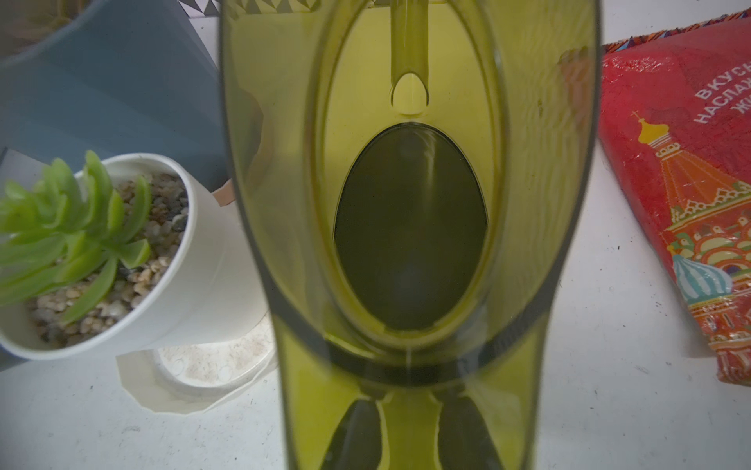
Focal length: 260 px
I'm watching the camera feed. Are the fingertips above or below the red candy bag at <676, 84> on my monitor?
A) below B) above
A)
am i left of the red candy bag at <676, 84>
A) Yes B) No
A)
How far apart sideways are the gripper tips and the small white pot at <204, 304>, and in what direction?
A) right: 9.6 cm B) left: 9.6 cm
B)
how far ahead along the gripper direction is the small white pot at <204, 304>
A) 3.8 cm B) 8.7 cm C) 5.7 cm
A)
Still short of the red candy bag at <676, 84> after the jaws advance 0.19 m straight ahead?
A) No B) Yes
A)
